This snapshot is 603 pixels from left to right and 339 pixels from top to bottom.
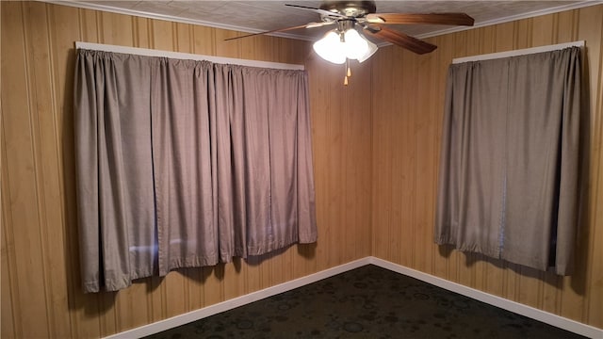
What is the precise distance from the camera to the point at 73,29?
277 cm

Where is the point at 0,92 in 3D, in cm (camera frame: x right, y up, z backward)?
(-185, 47, -256)

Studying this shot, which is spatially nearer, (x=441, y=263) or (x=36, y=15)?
(x=36, y=15)

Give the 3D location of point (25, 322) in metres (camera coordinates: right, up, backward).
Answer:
(-1.80, -1.00, -2.72)

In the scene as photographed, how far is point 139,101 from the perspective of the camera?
2975mm

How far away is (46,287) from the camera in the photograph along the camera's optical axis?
109 inches

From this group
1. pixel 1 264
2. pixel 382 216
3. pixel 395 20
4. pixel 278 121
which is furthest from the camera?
pixel 382 216

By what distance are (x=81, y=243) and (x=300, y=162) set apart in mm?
1899

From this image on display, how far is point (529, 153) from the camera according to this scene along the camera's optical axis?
3191 mm

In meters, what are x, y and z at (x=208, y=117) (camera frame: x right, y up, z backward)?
(-0.74, 0.42, -3.31)

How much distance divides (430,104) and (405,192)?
925 mm

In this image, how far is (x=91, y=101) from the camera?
9.05 ft

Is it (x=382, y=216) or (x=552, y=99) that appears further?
(x=382, y=216)

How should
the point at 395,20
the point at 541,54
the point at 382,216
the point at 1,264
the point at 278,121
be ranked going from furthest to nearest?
the point at 382,216 → the point at 278,121 → the point at 541,54 → the point at 1,264 → the point at 395,20

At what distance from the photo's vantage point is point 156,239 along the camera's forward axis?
313 centimetres

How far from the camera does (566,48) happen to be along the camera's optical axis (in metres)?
2.98

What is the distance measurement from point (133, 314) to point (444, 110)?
3111mm

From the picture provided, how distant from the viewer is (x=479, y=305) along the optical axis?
360cm

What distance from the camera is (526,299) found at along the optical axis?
3393 millimetres

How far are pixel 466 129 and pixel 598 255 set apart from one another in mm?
1339

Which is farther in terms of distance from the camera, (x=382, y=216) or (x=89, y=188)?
(x=382, y=216)

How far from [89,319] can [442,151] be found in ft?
10.4

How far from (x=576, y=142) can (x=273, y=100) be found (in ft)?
7.67
